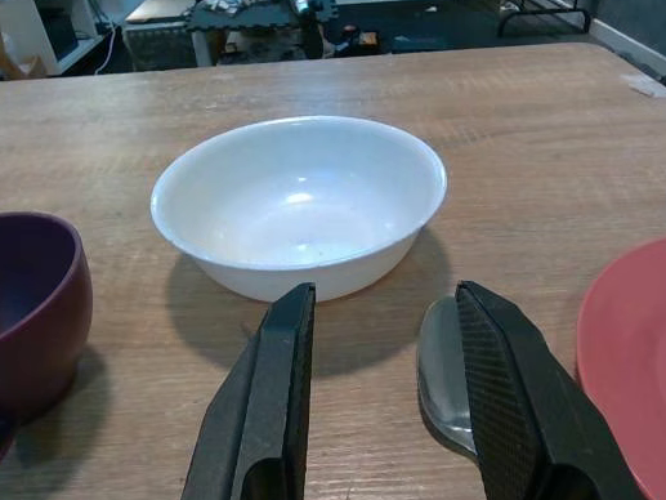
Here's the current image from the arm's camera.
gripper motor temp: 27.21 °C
- closest to cam between the spot at pixel (570,454) and the spot at pixel (188,393)?
- The spot at pixel (570,454).
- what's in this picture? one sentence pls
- A wrist camera view of a tabletop with a white bowl, a dark purple cup or bowl, a pink plate and a metal spoon, with two black gripper fingers in front.
- Give the depth of the round white bowl near (300,201) relative to the camera. [cm]
- Approx. 33.5 cm.
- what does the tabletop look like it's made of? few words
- Wood or wood-look laminate
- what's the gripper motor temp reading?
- The gripper motor temp reads 27.21 °C.
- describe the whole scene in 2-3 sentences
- Two black gripper fingers reach over a brown wood-grain table, with a white bowl beyond them and a metal spoon partly hidden behind the right finger. A dark purple cup or bowl is cut off at the left edge and a pink plate at the right edge. Behind the table is a dark floor with some clutter and a white cable.
